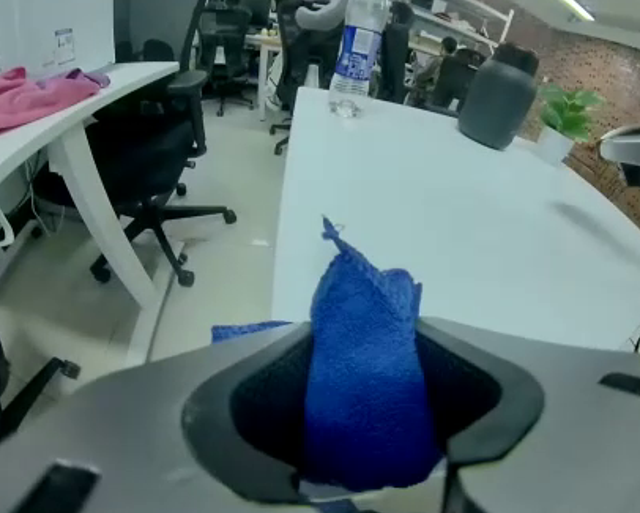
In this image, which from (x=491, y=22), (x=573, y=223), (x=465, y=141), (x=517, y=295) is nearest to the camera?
(x=517, y=295)

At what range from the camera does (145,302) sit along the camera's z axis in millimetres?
792

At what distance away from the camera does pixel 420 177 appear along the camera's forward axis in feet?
0.800

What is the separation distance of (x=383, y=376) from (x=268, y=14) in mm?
3184

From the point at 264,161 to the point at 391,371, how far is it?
1.680 metres

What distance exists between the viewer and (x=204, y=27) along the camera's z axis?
1.344 m

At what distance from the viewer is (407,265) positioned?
159mm

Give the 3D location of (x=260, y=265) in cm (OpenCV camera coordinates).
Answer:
(-25.8, 4.5, 105.2)

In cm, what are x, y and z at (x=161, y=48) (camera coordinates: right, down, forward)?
(-62.5, -71.8, 59.2)

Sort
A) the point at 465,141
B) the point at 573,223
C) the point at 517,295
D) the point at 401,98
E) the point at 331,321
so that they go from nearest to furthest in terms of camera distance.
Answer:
the point at 331,321
the point at 517,295
the point at 573,223
the point at 465,141
the point at 401,98

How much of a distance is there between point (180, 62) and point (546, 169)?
121.7 centimetres

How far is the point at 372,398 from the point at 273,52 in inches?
95.45

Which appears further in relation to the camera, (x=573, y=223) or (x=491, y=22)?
(x=491, y=22)

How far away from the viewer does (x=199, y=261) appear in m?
1.016

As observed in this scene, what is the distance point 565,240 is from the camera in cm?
20.5

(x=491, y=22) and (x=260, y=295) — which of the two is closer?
(x=260, y=295)

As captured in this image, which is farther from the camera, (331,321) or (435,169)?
(435,169)

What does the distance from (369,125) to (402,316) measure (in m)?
0.335

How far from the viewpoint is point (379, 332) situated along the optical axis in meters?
0.099

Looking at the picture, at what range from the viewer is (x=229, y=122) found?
189.6cm

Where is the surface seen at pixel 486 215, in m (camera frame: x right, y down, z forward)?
(0.176, -0.037, 0.214)

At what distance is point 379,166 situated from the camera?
0.807 feet

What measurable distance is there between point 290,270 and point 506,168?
42.1 centimetres
